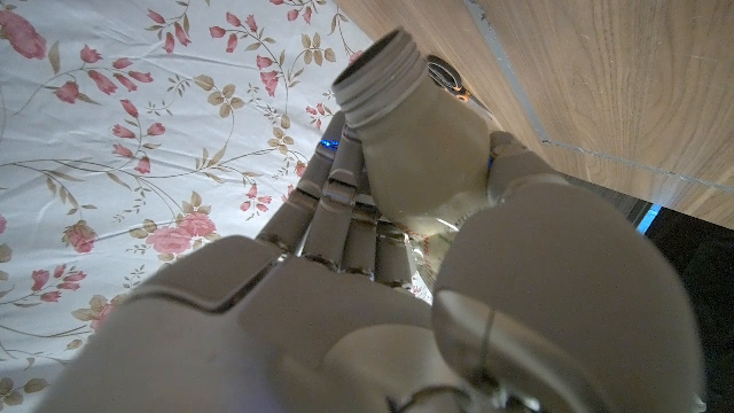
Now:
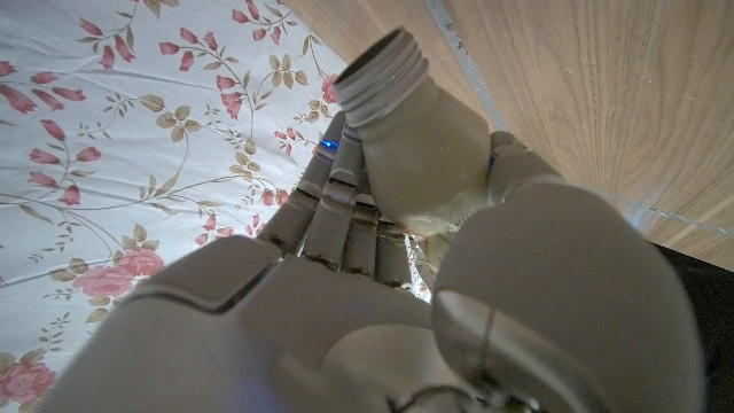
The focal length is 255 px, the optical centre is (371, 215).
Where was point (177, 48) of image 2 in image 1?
[223, 31]
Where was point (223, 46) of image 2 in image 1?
[261, 28]
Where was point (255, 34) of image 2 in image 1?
[289, 15]
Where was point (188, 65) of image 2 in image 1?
[233, 47]
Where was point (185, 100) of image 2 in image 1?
[230, 79]
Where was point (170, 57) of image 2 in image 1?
[218, 40]
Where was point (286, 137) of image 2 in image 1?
[316, 112]
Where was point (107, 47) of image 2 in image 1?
[168, 34]
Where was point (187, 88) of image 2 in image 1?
[232, 68]
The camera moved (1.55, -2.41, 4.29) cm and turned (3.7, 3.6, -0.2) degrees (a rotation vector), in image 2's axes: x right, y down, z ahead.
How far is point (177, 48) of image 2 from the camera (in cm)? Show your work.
In image 1: (223, 31)
Lens distortion: small, but non-square pixels can throw off triangulation
Depth by eye ≈ 34.3 cm
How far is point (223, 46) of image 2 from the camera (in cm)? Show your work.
In image 1: (261, 28)
Lens distortion: small, but non-square pixels can throw off triangulation
Depth by eye ≈ 37.1 cm
